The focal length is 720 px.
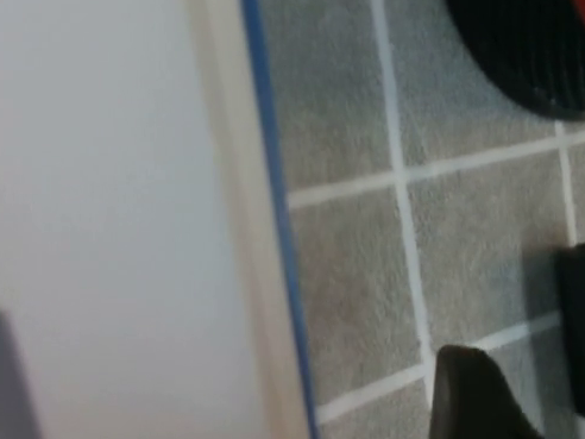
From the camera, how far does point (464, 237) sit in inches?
6.73

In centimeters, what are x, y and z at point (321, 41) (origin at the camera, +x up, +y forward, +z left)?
(3.7, 15.2, -0.6)

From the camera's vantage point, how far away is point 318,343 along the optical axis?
151 millimetres

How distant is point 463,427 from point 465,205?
3.69 inches

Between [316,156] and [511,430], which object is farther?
[316,156]

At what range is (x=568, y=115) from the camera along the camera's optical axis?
0.178 meters

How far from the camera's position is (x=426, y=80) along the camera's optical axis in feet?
0.541

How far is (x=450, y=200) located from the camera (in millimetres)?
169

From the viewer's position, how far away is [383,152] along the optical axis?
15.9 centimetres

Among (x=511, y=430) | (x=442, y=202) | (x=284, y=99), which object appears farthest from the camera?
(x=442, y=202)

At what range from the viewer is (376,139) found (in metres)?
0.158

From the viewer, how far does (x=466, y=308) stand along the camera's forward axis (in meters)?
0.171

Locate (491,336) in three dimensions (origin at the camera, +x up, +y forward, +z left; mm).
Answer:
(-28, 175, -49)

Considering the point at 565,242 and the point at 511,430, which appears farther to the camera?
the point at 565,242

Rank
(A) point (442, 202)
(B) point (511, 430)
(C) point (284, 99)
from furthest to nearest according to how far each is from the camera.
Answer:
(A) point (442, 202), (C) point (284, 99), (B) point (511, 430)

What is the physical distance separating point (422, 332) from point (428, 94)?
0.178 ft

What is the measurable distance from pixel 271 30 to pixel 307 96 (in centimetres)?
1.5

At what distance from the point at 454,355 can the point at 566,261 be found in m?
0.086

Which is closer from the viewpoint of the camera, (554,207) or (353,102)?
(353,102)

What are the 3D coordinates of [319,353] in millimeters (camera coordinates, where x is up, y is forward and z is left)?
(-28, 151, -6)

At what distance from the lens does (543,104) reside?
0.561 ft

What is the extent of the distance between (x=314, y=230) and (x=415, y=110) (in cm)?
3.8

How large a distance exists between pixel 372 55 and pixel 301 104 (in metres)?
0.021
